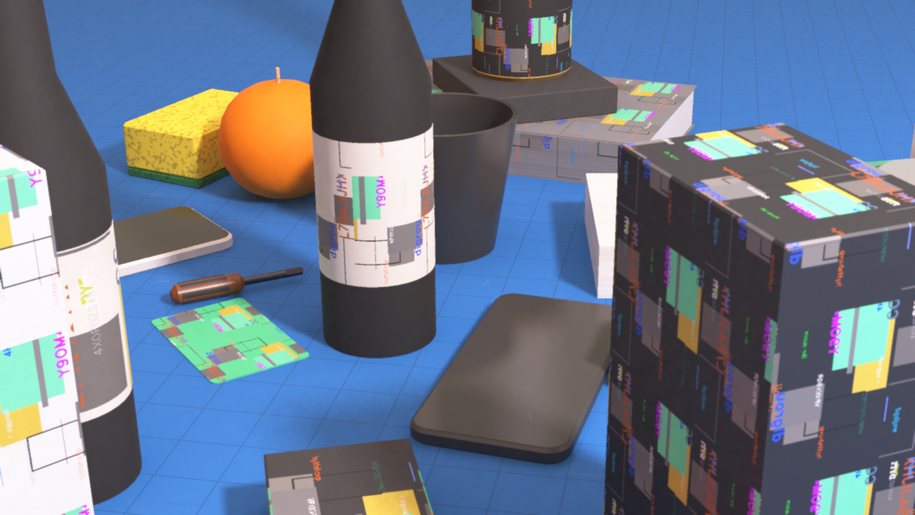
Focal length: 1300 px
Give the depth of the sponge at pixel (179, 141) relative to the camera. (in millimetres) Just the number. -> 890
Looking at this photo, is the phone at pixel (521, 380) or the screwdriver at pixel (222, 285) farther from where the picture was taken? -> screwdriver
What is the depth value of the card at pixel (229, 340) (millimetres)? Just the number. -> 681
